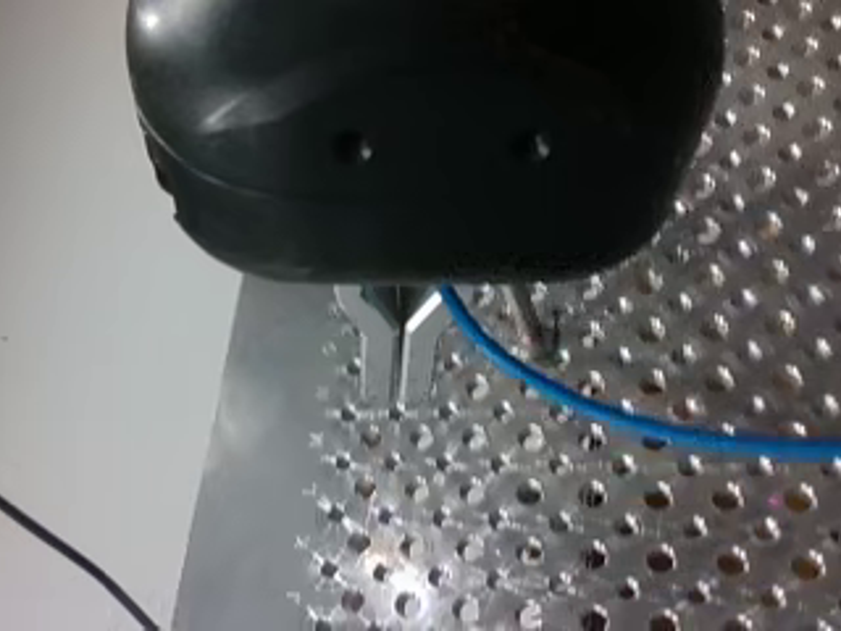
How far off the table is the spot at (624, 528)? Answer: It's 0.0 cm up.
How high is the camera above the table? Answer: The camera is at 27.3 cm.
